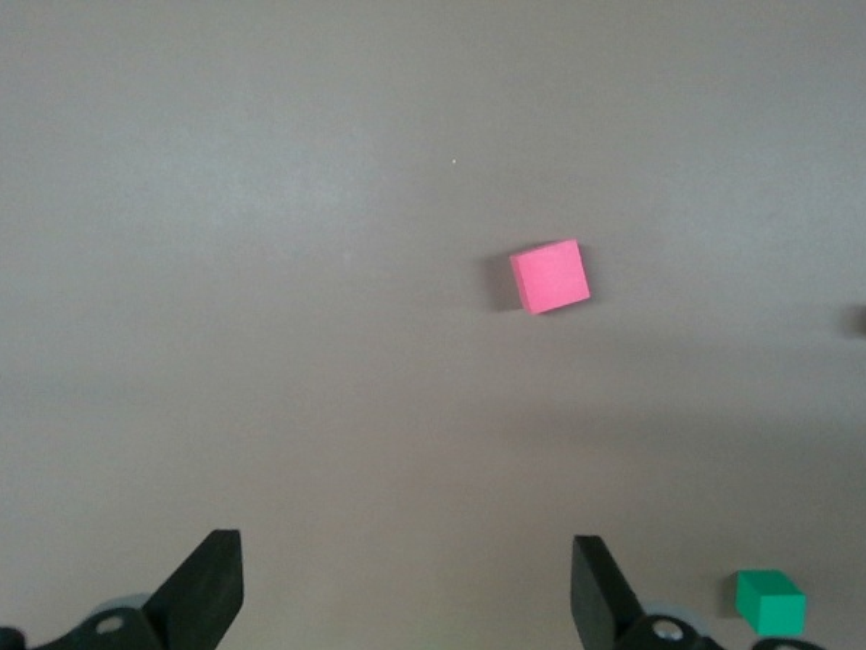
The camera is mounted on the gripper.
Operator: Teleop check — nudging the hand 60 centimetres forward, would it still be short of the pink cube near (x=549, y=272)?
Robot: Nope.
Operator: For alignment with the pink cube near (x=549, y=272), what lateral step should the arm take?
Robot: Right: 4.4 inches.
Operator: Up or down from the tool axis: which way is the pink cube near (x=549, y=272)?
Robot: Up.
